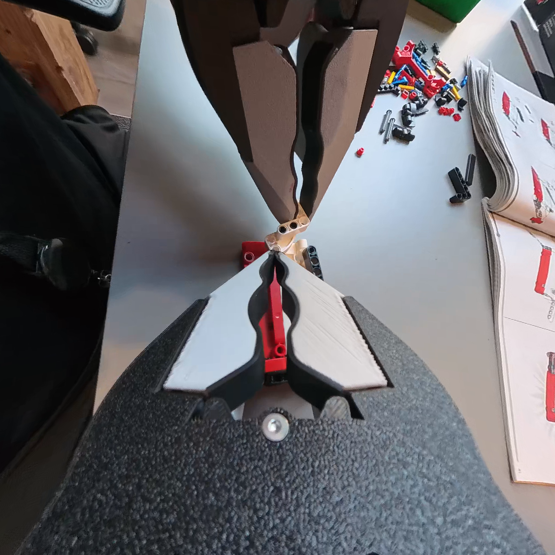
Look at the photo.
### Please give distance of the instruction booklet seen at (522, 258) from the spot at pixel (168, 197). Use a full sentence.
A straight line from the instruction booklet seen at (522, 258) to the spot at pixel (168, 197) would be 34.7cm long.

### Report the depth value at the red-and-white assembly seen at (275, 324). Use a full sentence.
The z-distance from the camera to the red-and-white assembly seen at (275, 324) is 15.4cm.

### What distance separates the instruction booklet seen at (522, 258) from the camera? Use a full sentence.
As far as I can tell, the instruction booklet seen at (522, 258) is 24.5cm from the camera.

### Tell which is farther away: the spot at pixel (112, 16) or the spot at pixel (338, 84). Use a full sentence.
Checking the spot at pixel (112, 16) against the spot at pixel (338, 84), the farther from the camera turns out to be the spot at pixel (112, 16).

